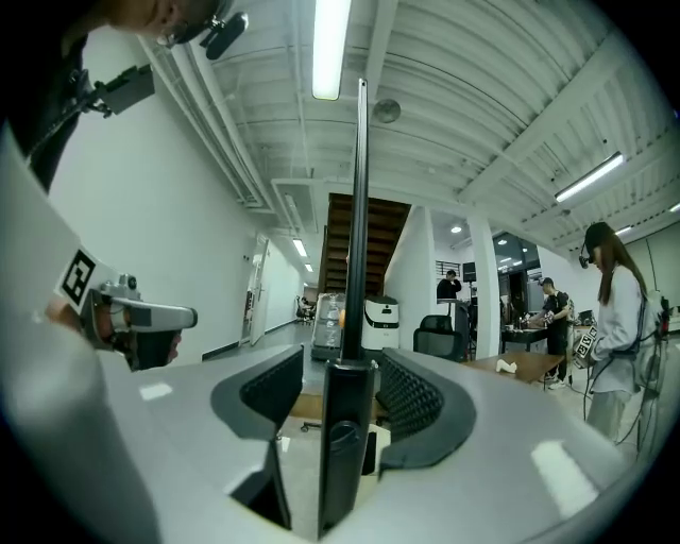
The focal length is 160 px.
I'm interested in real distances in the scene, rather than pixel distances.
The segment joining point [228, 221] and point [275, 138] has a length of 1.27 m.
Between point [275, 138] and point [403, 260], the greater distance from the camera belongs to point [403, 260].
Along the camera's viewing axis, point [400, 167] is 1.73 m out.
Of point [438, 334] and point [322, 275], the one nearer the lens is point [438, 334].
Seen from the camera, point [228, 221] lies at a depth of 1.95 m.
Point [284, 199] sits 2.20 m from the camera.
